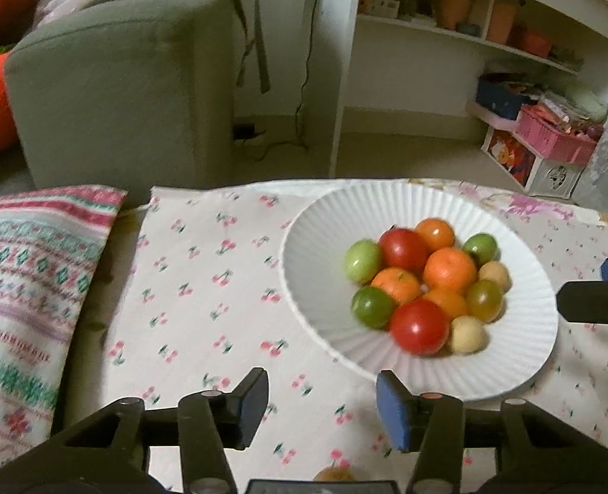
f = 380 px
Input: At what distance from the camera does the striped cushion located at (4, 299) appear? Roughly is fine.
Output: roughly 19 centimetres
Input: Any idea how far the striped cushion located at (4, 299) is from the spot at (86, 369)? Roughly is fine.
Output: roughly 8 centimetres
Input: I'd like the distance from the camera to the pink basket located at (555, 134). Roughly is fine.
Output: roughly 94 centimetres
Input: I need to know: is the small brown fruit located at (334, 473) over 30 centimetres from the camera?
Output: no
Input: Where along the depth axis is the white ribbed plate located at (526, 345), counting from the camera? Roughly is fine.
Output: roughly 22 centimetres
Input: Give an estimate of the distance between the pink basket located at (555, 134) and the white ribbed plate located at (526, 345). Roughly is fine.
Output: roughly 104 centimetres
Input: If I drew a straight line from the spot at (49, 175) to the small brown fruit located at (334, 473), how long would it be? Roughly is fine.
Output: roughly 36 centimetres
